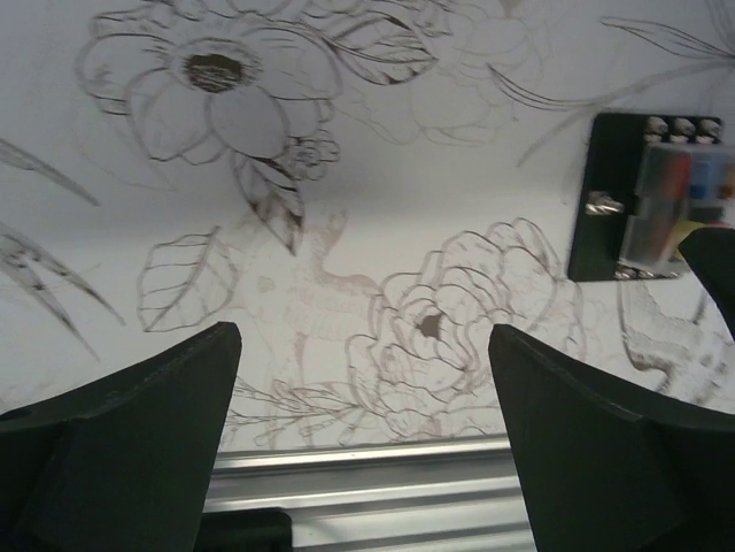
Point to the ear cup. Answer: Not in view
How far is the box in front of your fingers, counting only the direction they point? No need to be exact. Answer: Around 9 centimetres
